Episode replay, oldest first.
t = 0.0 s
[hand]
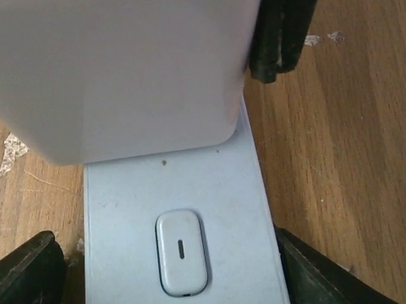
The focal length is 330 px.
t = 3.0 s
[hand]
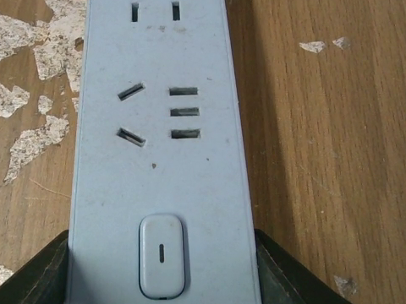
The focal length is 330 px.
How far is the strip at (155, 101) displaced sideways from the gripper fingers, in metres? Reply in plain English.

Around 0.002 metres left.

